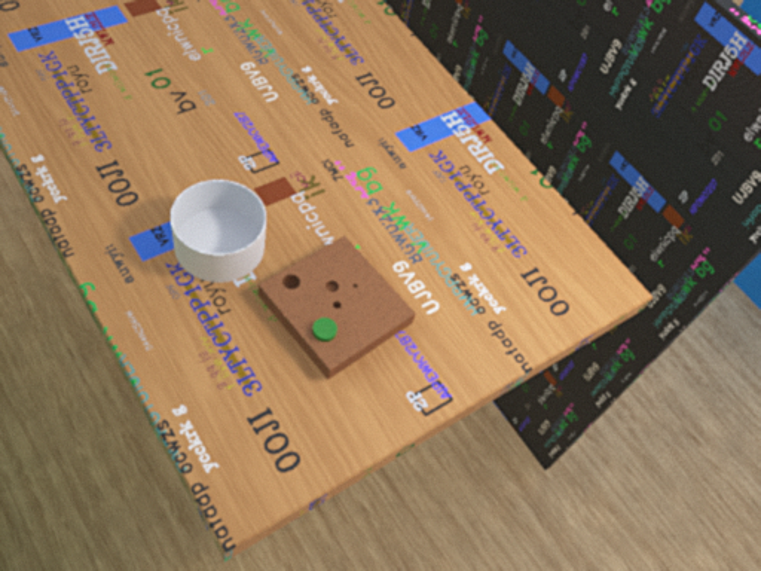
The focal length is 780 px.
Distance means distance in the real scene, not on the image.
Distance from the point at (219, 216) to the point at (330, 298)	0.15 m
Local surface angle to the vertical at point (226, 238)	90°
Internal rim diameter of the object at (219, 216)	0.09 m
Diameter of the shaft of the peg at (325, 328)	0.02 m
